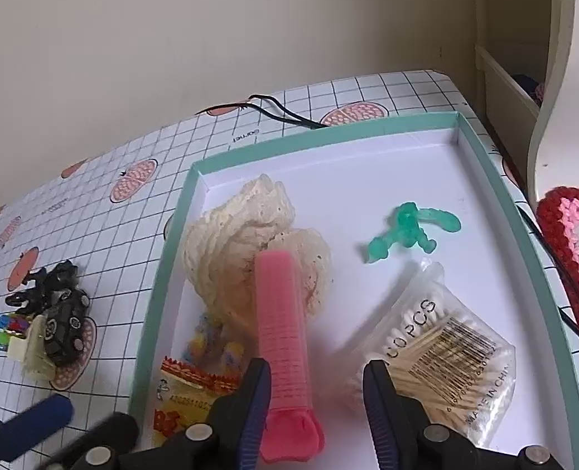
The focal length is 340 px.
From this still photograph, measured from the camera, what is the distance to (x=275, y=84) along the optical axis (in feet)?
1.549

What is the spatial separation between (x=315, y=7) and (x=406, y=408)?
18.10 inches

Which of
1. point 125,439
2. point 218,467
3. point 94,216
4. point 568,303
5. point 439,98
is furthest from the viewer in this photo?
point 94,216

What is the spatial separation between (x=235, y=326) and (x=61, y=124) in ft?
1.877

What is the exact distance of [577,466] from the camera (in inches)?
3.28

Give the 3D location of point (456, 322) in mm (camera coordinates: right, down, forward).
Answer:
(73, 37, 135)

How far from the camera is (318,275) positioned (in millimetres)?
192

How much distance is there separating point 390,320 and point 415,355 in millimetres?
26

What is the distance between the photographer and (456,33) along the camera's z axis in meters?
0.376

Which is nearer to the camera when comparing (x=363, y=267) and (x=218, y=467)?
(x=218, y=467)

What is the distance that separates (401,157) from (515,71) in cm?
31.7

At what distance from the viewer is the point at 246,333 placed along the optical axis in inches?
6.90

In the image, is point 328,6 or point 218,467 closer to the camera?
point 218,467

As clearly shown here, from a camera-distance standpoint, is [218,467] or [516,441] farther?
[516,441]

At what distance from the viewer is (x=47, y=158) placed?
555mm

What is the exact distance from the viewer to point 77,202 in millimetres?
403

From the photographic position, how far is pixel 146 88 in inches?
18.61

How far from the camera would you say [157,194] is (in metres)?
0.338

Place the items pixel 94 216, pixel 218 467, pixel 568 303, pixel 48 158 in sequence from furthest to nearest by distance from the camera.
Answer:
pixel 48 158 > pixel 94 216 > pixel 568 303 > pixel 218 467

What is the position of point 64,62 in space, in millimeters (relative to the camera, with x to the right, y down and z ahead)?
(-366, -292, 417)

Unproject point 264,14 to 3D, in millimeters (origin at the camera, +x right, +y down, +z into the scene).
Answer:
(-38, -297, 391)

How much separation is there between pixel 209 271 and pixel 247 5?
381 millimetres

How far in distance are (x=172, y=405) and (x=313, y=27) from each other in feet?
1.486
